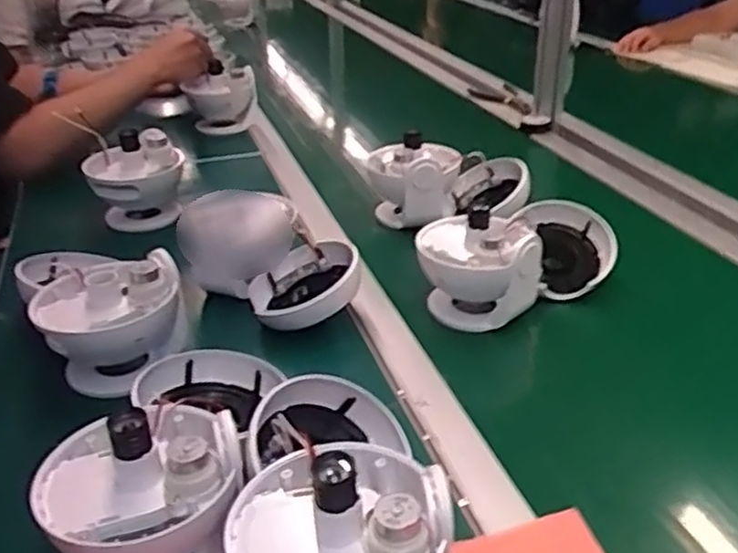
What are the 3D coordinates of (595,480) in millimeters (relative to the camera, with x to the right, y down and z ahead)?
(414, 373, 1324)

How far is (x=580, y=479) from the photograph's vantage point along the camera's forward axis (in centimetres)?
133.4

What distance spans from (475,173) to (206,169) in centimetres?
42.5

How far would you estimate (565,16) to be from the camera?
1.181 meters

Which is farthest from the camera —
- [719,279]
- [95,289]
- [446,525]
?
[719,279]

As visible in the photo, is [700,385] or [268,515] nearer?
[268,515]

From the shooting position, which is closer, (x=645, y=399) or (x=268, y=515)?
(x=268, y=515)

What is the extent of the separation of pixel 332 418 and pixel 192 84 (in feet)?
2.943

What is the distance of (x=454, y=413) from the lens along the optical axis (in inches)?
23.56

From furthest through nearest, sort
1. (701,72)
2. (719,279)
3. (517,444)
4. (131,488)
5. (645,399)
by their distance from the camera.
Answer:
1. (701,72)
2. (517,444)
3. (645,399)
4. (719,279)
5. (131,488)

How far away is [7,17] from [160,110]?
4.047 feet

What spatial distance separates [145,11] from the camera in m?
2.065

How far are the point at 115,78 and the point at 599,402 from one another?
0.983m

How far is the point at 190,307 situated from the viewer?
0.740 meters

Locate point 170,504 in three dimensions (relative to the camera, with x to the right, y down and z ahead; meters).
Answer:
(-0.115, 0.133, 0.430)

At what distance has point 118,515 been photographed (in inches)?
17.02

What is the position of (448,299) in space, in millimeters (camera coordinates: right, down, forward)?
(82, 24, 751)

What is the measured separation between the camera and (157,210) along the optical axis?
36.77 inches

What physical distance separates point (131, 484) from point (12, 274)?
343 millimetres

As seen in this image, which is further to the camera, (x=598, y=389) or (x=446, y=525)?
(x=598, y=389)

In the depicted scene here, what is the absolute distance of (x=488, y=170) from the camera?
921mm

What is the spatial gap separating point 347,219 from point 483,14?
1.484m

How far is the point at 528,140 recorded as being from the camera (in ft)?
4.101
